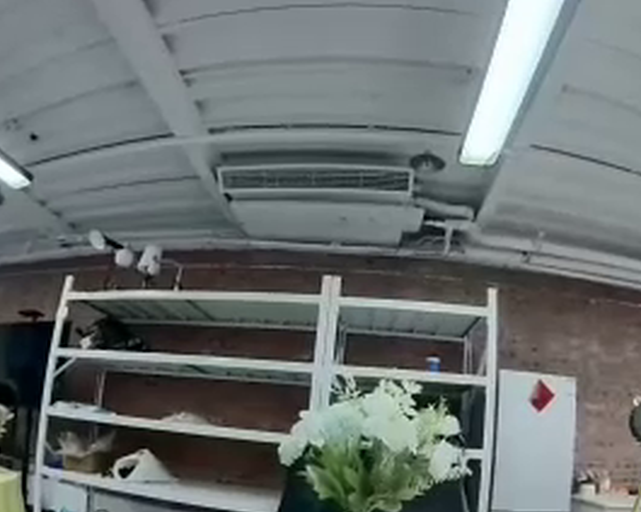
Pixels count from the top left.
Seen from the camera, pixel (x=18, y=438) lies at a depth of 2290 millimeters.
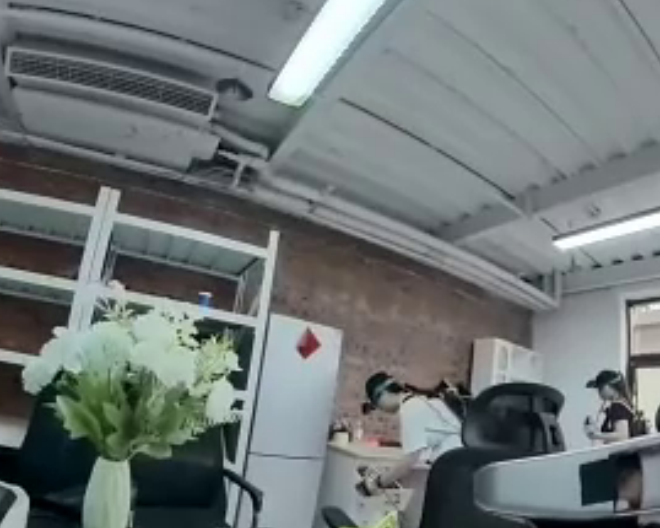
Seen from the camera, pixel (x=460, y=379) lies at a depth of 3787 millimeters.
